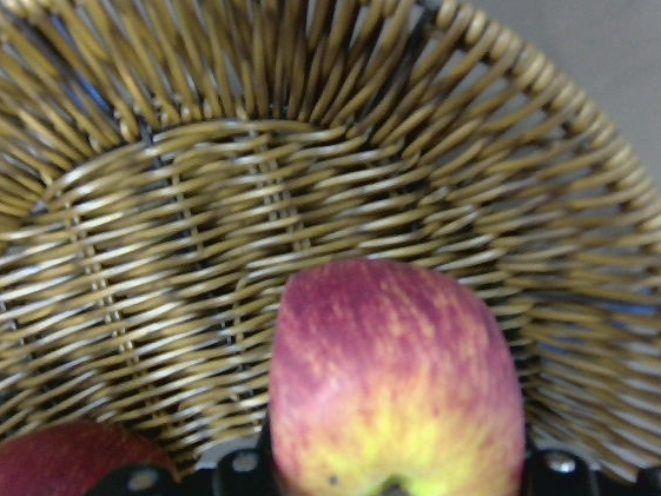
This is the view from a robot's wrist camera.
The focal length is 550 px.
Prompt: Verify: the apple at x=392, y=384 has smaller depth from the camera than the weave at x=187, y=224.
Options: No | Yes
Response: Yes

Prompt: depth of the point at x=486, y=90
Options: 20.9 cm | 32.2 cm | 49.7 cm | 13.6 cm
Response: 13.6 cm

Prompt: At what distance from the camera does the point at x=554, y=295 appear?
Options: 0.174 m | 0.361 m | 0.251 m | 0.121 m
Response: 0.174 m

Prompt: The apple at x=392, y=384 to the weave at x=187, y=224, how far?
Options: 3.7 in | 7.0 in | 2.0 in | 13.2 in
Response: 3.7 in

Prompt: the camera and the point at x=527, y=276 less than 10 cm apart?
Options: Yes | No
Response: No

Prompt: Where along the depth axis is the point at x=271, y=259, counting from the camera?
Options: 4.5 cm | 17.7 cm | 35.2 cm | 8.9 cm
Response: 17.7 cm

